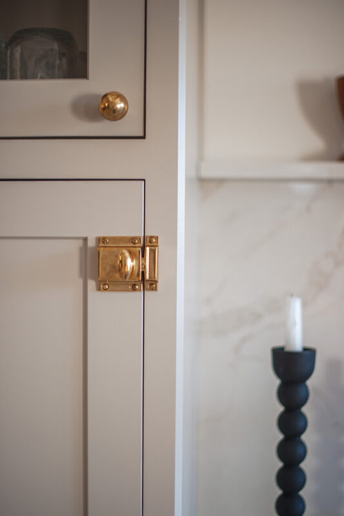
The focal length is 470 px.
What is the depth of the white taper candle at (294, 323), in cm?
68.1
